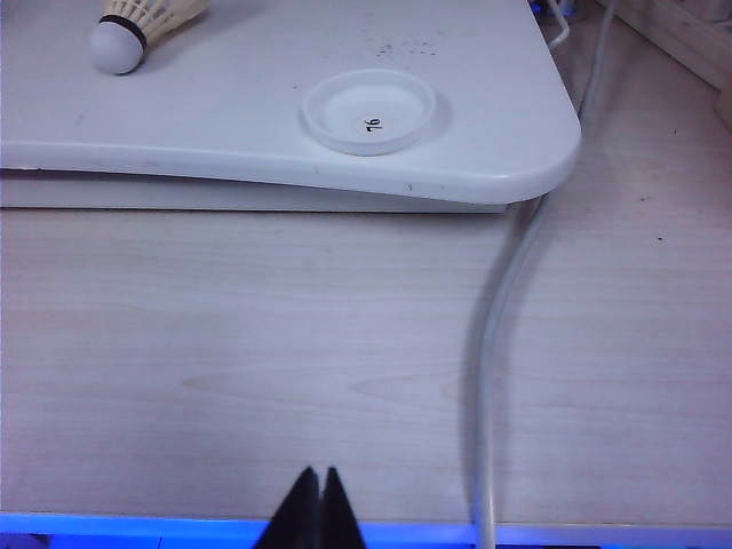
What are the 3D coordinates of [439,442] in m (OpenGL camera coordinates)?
(0.028, -0.070, -0.216)

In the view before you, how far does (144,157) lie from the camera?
0.850 ft

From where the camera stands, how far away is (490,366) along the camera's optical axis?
236 millimetres

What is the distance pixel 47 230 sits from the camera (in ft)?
0.977

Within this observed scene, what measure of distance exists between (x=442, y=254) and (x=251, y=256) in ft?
0.345

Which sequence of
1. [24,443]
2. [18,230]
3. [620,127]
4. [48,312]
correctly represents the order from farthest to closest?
[620,127] → [18,230] → [48,312] → [24,443]

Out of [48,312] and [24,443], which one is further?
[48,312]

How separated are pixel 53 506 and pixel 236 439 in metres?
0.071

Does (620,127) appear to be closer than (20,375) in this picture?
No

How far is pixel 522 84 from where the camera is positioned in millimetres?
295

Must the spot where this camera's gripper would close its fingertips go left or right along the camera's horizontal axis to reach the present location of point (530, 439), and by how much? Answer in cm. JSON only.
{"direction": "right", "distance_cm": 7.4}

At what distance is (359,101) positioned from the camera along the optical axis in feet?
0.917

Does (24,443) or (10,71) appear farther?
(10,71)

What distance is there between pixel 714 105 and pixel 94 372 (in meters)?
0.441

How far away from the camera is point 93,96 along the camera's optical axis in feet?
0.951

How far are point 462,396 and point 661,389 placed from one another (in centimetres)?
8.9

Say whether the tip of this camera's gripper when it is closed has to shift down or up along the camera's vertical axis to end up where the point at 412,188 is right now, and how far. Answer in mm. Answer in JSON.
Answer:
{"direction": "up", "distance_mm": 78}

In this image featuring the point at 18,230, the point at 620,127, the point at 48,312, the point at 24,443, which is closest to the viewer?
the point at 24,443

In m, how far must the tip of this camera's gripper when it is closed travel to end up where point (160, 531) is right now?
0.126

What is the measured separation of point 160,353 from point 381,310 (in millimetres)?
107

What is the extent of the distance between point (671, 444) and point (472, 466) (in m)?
0.084

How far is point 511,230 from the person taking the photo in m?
0.299

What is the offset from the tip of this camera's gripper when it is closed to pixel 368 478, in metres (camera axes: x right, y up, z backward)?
(0.007, -0.044, -0.111)

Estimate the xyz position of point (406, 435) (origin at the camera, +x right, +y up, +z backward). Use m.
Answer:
(0.014, -0.068, -0.218)

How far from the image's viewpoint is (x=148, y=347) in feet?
0.810

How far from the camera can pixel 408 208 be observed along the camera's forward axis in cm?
28.0

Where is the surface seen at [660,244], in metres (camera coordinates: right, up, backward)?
(0.161, 0.016, -0.292)
